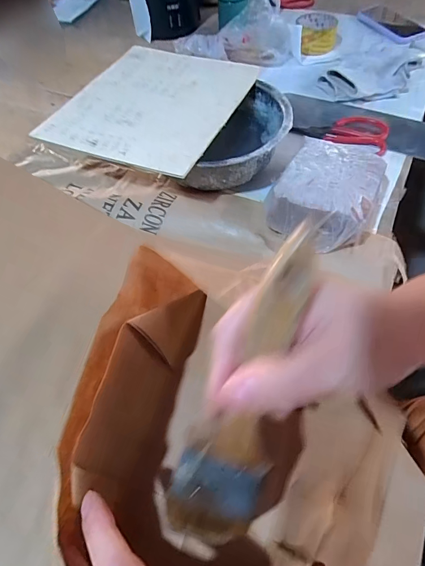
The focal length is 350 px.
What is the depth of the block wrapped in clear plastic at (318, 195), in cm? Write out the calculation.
Edge pixels: (368, 146), (318, 252)
Real span across the view ≈ 15.2 cm
Span in pixels = √((368 − 318)² + (252 − 146)²) = 117 px
Distance from the camera = focal length × real span ÷ span in pixels = 350 × 15.2 ÷ 117 = 45.5 cm
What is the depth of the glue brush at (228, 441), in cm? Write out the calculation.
Edge pixels: (306, 219), (200, 540)
Real span across the view ≈ 16.1 cm
Span in pixels = √((306 − 200)² + (540 − 219)²) = 338 px
Distance from the camera = focal length × real span ÷ span in pixels = 350 × 16.1 ÷ 338 = 16.7 cm
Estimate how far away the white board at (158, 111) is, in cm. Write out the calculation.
Edge pixels: (30, 136), (259, 71)
Real span across the view ≈ 34.8 cm
Span in pixels = √((259 − 30)² + (136 − 71)²) = 238 px
Distance from the camera = focal length × real span ÷ span in pixels = 350 × 34.8 ÷ 238 = 51.2 cm
